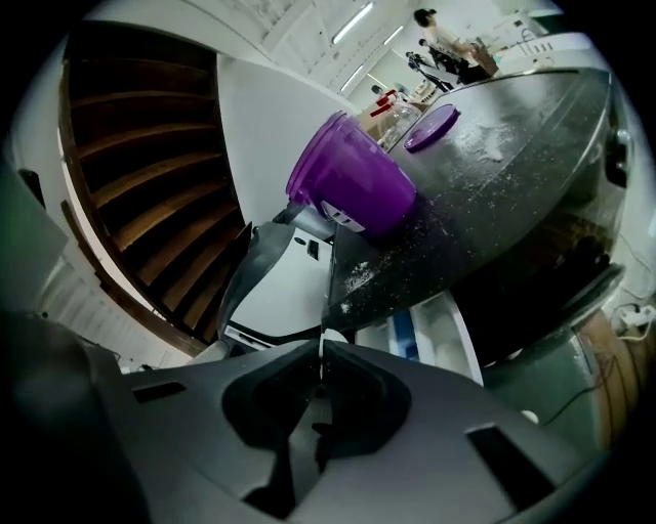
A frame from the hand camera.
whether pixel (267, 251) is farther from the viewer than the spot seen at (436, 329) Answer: yes
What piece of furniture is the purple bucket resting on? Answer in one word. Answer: Table
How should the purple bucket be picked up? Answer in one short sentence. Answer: Grip it firmly by the rim and keep it upright in case there is something inside.
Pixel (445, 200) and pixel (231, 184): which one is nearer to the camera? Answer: Pixel (445, 200), I think.
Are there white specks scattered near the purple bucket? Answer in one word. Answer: Yes
